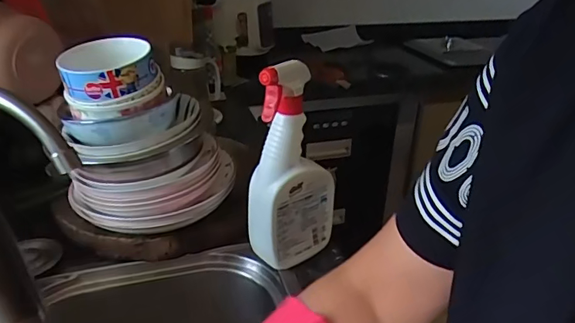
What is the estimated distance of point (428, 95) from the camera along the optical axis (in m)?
1.45

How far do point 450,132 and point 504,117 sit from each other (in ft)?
0.17

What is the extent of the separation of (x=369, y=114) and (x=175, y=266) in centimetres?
98.1

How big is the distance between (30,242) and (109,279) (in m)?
0.12

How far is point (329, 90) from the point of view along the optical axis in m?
1.37

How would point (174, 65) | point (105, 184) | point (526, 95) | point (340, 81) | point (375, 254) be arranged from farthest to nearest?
point (340, 81), point (174, 65), point (105, 184), point (375, 254), point (526, 95)

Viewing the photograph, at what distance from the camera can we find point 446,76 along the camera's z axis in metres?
1.46

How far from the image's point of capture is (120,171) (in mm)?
561

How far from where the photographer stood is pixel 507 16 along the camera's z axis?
1.96 metres

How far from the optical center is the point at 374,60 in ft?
5.17

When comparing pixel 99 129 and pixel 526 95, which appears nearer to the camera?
pixel 526 95

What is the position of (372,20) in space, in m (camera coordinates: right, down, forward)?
(0.349, -0.580, 1.926)

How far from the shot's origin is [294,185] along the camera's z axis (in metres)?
0.58

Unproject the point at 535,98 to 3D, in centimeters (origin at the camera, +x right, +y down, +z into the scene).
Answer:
(13.5, -3.4, 25.4)

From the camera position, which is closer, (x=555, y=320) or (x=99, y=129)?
(x=555, y=320)

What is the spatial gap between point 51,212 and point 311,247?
37.3cm

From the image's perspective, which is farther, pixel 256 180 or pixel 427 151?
pixel 427 151

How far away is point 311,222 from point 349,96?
84.4 centimetres

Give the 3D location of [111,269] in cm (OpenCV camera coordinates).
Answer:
(-23.7, 14.5, 62.9)

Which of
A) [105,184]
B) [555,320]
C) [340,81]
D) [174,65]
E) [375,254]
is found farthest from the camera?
[340,81]

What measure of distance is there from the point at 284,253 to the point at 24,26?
0.52m

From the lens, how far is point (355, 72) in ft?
4.88

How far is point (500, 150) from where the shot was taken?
264 millimetres
